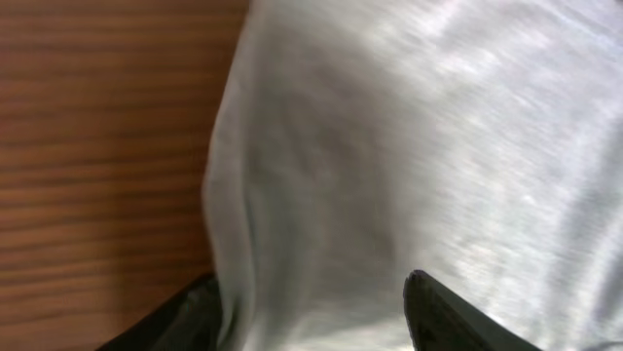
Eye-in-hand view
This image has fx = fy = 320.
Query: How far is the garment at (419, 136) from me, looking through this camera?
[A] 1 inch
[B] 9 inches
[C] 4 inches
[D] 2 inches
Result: C
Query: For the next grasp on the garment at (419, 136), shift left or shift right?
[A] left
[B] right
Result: B
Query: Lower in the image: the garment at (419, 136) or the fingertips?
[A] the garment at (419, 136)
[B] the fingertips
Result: B
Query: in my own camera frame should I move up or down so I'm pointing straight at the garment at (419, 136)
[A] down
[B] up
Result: B
